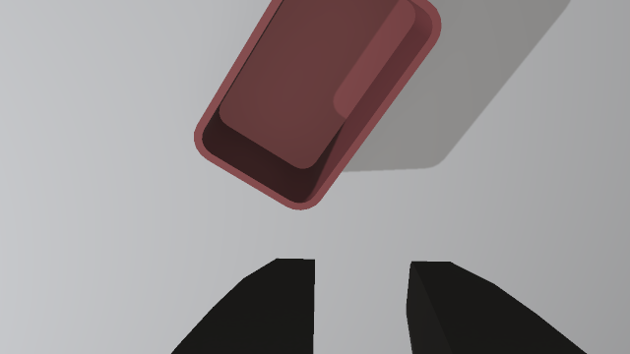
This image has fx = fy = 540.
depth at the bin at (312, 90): 44.2 cm
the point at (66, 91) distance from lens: 44.8 cm
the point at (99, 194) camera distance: 48.4 cm
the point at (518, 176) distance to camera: 47.2 cm
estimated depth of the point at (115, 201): 48.6 cm
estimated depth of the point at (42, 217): 49.4 cm
